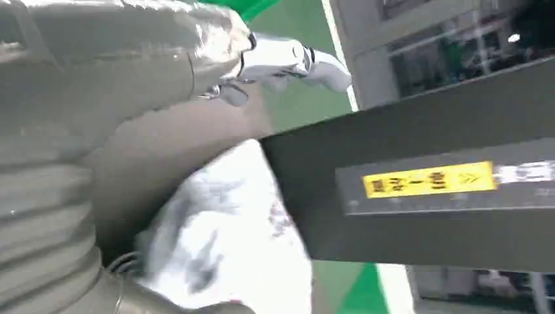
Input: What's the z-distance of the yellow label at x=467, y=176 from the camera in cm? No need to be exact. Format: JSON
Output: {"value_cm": 21}
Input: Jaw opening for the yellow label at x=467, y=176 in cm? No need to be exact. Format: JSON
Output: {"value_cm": 2}
